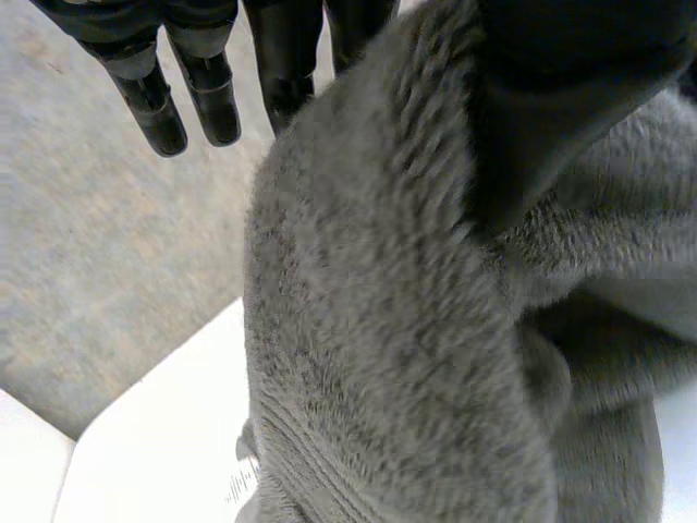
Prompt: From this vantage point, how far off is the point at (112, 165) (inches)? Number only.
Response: 22.2

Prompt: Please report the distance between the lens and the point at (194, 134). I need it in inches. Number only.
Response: 23.5

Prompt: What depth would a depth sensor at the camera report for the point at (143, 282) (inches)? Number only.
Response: 23.9

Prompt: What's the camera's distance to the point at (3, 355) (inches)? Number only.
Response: 21.8

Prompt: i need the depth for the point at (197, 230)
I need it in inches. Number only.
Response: 24.6

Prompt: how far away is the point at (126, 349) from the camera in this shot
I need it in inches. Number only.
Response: 24.2

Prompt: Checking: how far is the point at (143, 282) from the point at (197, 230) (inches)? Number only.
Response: 4.2

